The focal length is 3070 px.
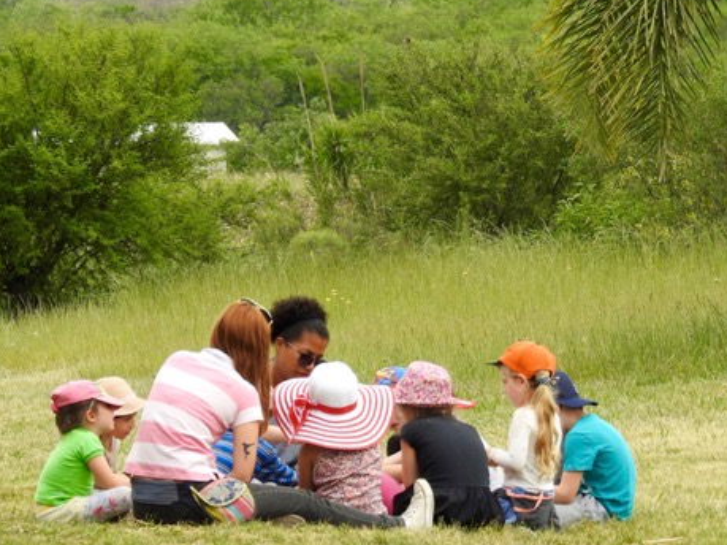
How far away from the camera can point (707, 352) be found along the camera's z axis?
23.4 meters

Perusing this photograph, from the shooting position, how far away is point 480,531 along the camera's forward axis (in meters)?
12.8

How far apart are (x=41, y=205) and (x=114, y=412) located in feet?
102

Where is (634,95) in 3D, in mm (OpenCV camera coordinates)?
(2035, -1327, 23020)

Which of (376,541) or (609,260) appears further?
(609,260)

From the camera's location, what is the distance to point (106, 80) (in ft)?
146

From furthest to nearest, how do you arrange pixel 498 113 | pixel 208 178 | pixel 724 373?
1. pixel 208 178
2. pixel 498 113
3. pixel 724 373

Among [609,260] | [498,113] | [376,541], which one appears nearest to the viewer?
[376,541]

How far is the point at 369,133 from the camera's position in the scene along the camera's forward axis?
47.4 m

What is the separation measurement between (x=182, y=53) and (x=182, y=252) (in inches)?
152

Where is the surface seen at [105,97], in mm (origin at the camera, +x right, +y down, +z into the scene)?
(-3708, -2514, 44109)

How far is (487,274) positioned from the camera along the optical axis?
108 ft

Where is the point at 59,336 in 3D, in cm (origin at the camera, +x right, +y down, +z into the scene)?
(-339, 72, 3427)

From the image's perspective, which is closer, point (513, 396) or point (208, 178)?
point (513, 396)

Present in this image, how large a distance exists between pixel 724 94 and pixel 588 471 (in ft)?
78.0

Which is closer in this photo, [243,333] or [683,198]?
[243,333]

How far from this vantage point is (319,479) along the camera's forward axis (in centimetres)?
1306

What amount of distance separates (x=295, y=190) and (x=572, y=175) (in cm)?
1453

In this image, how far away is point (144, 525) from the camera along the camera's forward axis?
41.5ft

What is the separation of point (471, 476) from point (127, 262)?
32957 millimetres

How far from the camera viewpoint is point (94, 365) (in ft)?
96.1

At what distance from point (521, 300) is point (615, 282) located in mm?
1250

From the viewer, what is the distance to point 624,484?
43.7 feet
